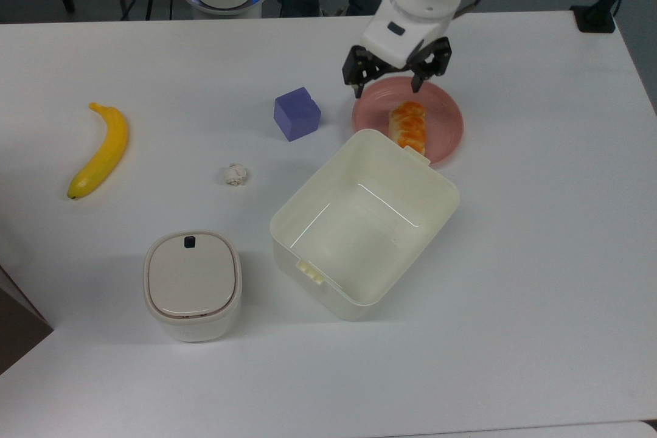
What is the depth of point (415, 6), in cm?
64.0
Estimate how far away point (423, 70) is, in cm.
79.9
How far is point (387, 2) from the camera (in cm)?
66.6
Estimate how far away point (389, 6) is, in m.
0.664
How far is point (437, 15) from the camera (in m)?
0.648
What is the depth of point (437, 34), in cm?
68.4
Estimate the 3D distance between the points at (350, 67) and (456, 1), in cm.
18.5
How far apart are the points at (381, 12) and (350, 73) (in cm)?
13.6
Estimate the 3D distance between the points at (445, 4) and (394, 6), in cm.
6.1
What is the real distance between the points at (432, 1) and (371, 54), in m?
0.149
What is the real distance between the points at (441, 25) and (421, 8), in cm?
4.7
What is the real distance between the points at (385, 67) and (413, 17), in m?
0.130
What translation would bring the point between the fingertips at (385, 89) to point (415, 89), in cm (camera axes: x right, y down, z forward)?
4.4, 0.2, -0.8
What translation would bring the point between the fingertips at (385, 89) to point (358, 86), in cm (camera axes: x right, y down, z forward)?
-4.9, 0.2, -2.9
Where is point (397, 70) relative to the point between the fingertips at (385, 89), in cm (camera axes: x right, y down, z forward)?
0.3, -1.3, -6.5
